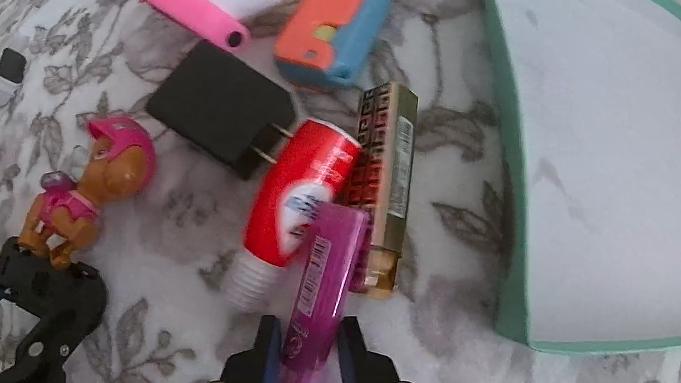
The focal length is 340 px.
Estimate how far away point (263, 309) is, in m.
0.14
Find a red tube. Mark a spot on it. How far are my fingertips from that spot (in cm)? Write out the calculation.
Where the fingertips would meet: at (308, 329), depth: about 12.9 cm
Red tube: at (309, 173), depth: about 11.5 cm
Ahead = object depth - fingertip depth = 11.5 - 12.9 = -1.4 cm
Right of the fingertips: about 0.0 cm
Down from the fingertips: about -5.7 cm
Total distance = sqrt(ahead^2 + right^2 + down^2) = sqrt((-1.4)^2 + 0.0^2 + (-5.7)^2) = 5.9 cm
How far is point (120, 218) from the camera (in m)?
0.15
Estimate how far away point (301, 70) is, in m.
0.13
